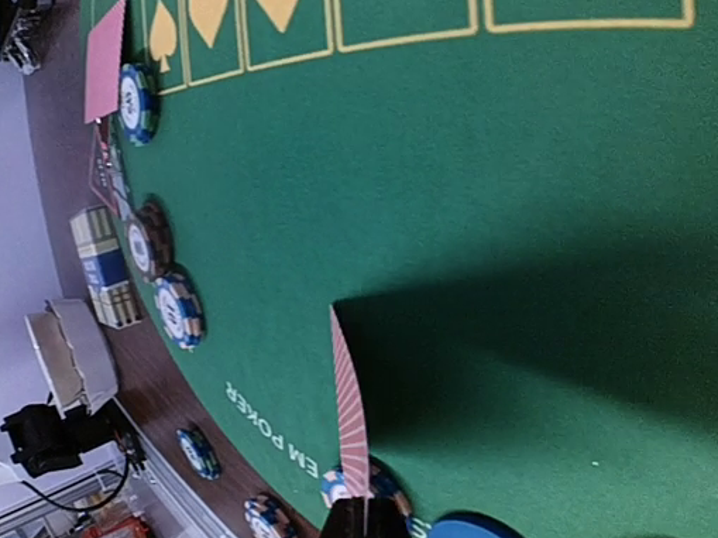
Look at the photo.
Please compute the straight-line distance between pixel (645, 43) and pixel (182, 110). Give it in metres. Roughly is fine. ~0.18 m
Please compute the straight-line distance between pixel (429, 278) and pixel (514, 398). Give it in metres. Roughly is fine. ~0.04 m
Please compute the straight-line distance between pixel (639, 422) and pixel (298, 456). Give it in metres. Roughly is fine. ~0.16 m
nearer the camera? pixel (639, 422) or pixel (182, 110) Pixel (639, 422)
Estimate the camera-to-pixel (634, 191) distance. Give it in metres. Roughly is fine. ~0.08 m
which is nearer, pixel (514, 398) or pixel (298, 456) Pixel (514, 398)
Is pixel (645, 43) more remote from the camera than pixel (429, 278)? No
